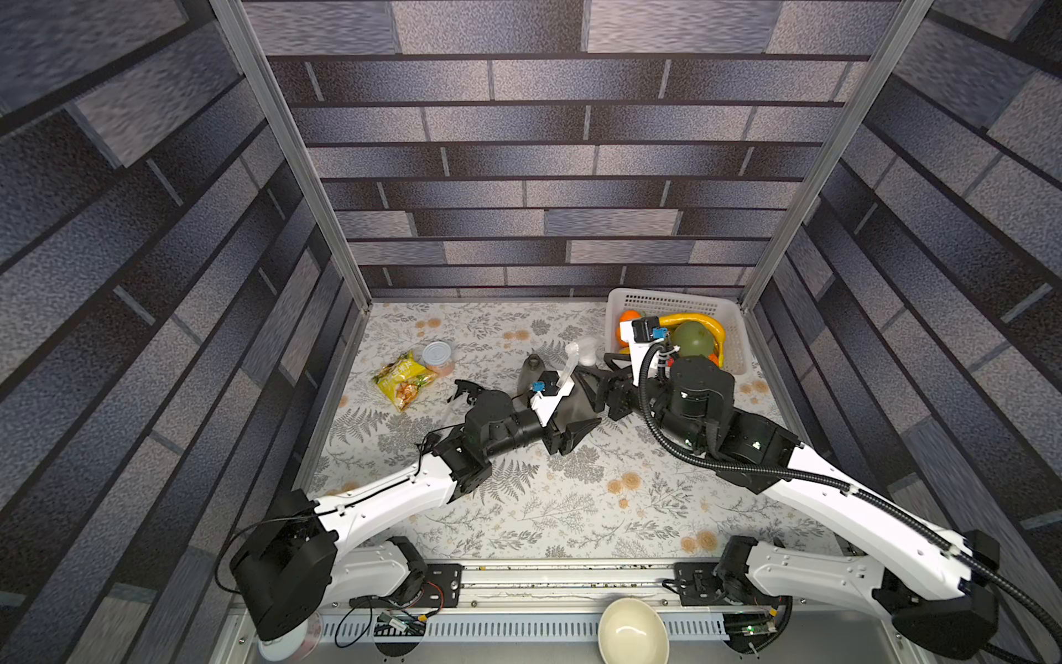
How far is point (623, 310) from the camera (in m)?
1.14
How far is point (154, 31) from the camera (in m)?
0.58
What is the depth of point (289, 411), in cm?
90.4
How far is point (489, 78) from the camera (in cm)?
81.4
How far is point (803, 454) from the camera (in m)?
0.46
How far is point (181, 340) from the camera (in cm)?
62.4
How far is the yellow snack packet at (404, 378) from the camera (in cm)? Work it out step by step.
Edges: (387, 394), (421, 363)
Physical size ≈ 11.0 cm
Apparent size = √((421 − 387)² + (394 − 363)²) = 46 px
Focal length ≈ 400 px
Depth = focal length × physical size ÷ apparent size = 400 × 11.0 ÷ 46 = 95.7 cm
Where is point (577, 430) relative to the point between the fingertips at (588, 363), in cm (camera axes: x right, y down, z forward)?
-1.9, 10.9, -0.2
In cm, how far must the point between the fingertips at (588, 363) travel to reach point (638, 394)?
11.4
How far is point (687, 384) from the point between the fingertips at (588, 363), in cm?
20.8
